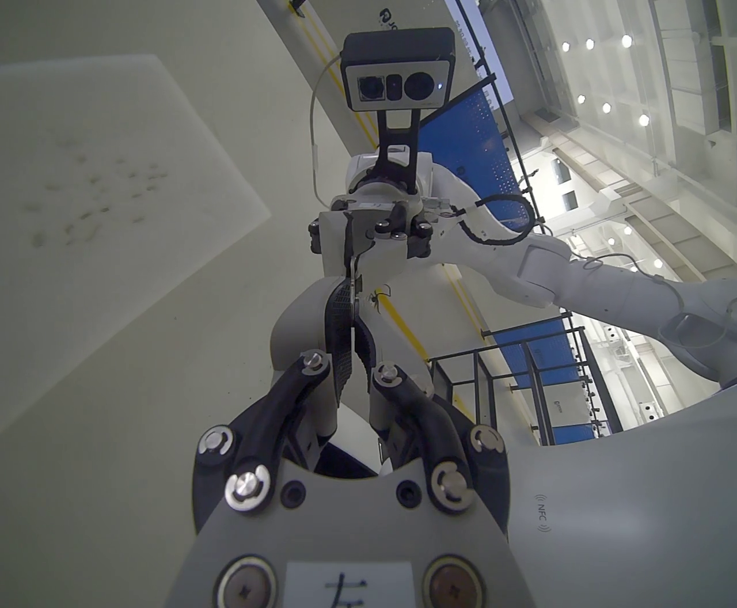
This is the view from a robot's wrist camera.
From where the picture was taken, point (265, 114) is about thirty-nine centimetres away.
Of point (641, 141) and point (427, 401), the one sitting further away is point (641, 141).
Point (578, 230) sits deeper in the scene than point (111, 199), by four hundred fifty-four centimetres.
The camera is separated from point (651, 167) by three hundred ninety-four centimetres.
